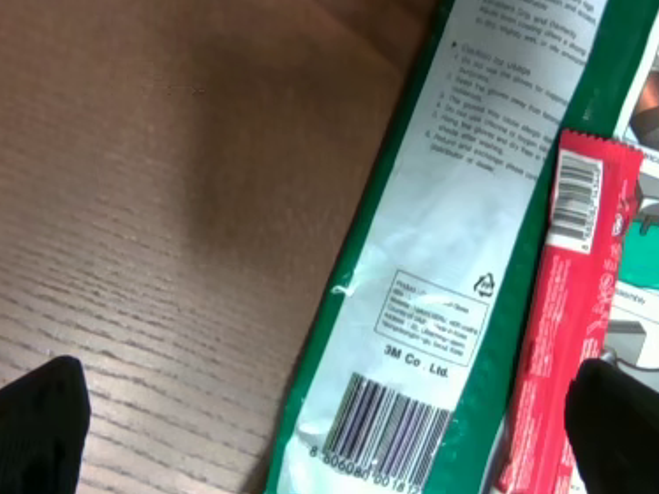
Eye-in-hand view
Going sideways, which direction moves the gripper away from the black printed barcode seen at column 386, row 431: right or left?
Options: right | left
left
To bring the black printed barcode seen at column 386, row 431 to the white barcode label seen at column 578, row 168, is the motion to the right or to the left in the image?
Options: right | left
right
In the image, which vertical direction moves the gripper away from the black printed barcode seen at column 386, row 431?
Options: up | down
up
To land on the white barcode label seen at column 578, row 168, should the black printed barcode seen at column 386, row 431 move up or down on screen?
Options: down | up
up
